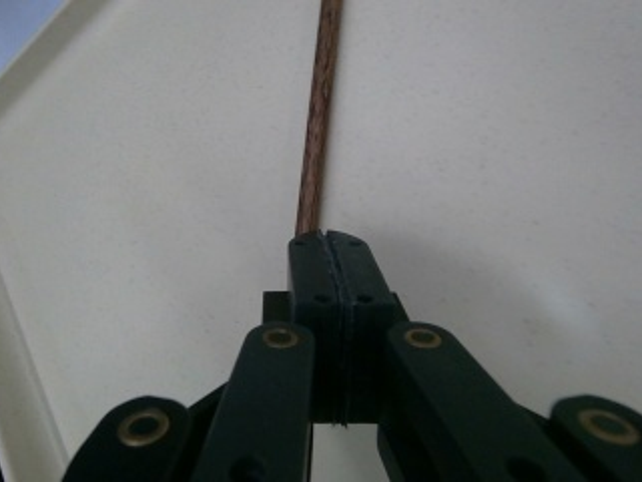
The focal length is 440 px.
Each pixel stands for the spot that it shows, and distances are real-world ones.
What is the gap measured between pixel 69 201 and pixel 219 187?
0.208 ft

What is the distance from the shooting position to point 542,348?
0.324 ft

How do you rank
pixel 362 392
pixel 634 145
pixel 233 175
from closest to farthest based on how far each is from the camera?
1. pixel 362 392
2. pixel 634 145
3. pixel 233 175

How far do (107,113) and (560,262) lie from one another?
15.4cm

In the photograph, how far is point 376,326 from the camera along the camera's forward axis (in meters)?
0.07

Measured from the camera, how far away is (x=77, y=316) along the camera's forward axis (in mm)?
139

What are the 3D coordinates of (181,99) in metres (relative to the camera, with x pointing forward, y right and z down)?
(0.148, -0.049, -0.049)

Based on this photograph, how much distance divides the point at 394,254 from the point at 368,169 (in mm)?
25

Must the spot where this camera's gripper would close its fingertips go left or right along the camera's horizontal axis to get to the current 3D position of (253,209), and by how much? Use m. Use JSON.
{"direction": "left", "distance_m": 0.020}

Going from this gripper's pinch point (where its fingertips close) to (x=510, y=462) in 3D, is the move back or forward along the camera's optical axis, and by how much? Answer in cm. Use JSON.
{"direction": "back", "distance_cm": 6.5}

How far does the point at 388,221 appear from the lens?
116mm

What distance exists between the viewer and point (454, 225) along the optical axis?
0.363 feet

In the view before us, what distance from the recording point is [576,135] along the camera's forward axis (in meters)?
0.11

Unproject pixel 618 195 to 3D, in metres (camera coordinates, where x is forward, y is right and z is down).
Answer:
(0.101, 0.065, -0.010)

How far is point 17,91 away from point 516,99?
185 millimetres

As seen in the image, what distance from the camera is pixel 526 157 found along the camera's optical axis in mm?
109

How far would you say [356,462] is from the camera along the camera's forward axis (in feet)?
0.33

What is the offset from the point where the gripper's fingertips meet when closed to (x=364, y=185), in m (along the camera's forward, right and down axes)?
(0.007, 0.012, -0.021)

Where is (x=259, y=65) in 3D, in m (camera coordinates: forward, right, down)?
(0.141, -0.020, -0.057)

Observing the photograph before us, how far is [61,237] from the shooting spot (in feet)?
0.49

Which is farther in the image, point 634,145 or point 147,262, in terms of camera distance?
point 147,262

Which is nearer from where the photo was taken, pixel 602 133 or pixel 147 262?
pixel 602 133

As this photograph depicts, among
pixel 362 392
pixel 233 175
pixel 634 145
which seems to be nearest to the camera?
pixel 362 392

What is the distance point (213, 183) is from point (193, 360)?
0.177 feet

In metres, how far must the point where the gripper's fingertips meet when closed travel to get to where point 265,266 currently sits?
0.02

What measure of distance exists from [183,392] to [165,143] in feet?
0.27

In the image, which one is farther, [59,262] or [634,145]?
[59,262]
